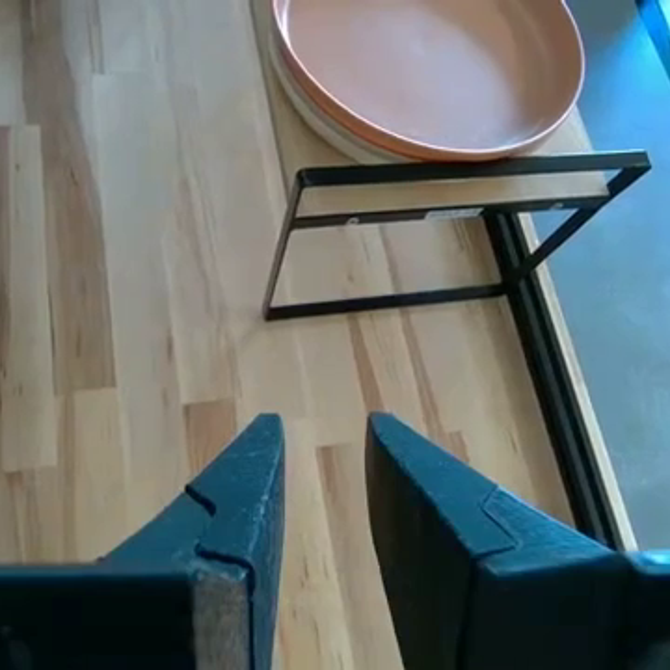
The move that takes the tool tip to the terracotta orange plate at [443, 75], in its own frame, is 9.6 cm right, 7.6 cm up and 31.4 cm forward.
